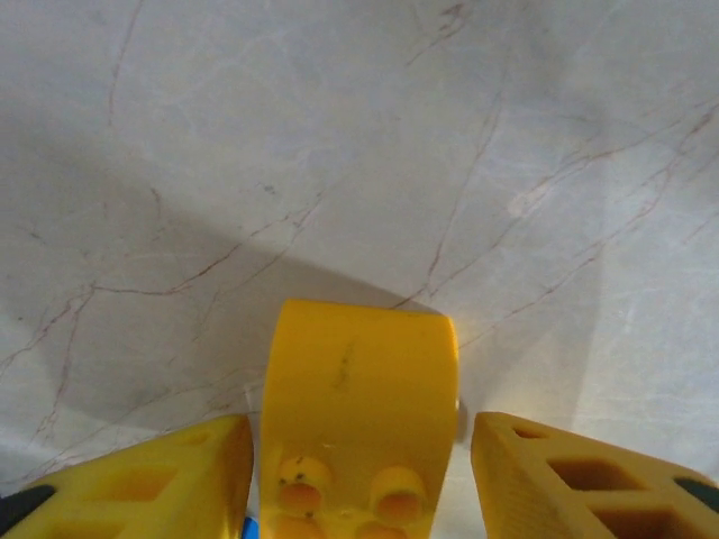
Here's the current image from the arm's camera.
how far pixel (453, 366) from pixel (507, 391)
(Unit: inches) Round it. ~1 in
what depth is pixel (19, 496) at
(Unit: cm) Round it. 6 cm or so.
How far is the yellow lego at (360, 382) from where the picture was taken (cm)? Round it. I'd say 7 cm.
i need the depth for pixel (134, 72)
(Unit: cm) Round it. The camera is 7 cm from pixel (134, 72).
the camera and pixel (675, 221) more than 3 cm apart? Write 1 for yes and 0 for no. 1
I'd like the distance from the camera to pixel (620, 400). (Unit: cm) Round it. 9 cm from the camera.
